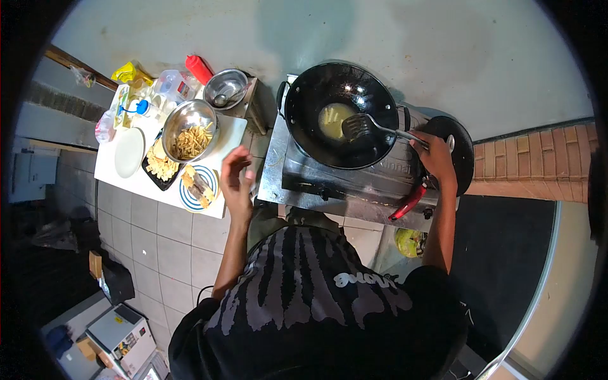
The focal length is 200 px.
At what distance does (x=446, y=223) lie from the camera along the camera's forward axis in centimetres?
33.8

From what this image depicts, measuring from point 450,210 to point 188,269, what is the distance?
1874mm

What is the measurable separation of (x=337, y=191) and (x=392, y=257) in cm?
112.0

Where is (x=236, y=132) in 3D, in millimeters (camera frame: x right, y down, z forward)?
(-236, -213, 604)

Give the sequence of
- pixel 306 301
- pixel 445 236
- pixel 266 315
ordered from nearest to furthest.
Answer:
pixel 266 315
pixel 306 301
pixel 445 236

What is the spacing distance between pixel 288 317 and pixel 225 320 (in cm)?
8.3

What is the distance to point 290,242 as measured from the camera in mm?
397

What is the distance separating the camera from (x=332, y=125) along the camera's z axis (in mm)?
544

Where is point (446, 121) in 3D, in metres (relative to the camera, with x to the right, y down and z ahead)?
(0.526, -0.279, 0.554)

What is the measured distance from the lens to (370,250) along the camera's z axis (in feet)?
4.929

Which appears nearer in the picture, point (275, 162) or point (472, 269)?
point (275, 162)

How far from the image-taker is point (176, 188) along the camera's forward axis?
674 millimetres

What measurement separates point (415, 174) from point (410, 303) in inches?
19.36

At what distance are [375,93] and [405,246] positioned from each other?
1.120m

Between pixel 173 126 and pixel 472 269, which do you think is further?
pixel 472 269

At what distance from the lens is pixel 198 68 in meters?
0.552

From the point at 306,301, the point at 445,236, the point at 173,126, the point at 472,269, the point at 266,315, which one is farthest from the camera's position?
the point at 472,269

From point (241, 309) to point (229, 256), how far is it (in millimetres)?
180

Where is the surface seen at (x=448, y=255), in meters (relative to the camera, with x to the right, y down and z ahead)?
(0.319, 0.136, 0.340)

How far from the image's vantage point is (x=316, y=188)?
0.615 m

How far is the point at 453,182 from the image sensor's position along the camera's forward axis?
1.080 feet

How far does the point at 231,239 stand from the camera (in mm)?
369
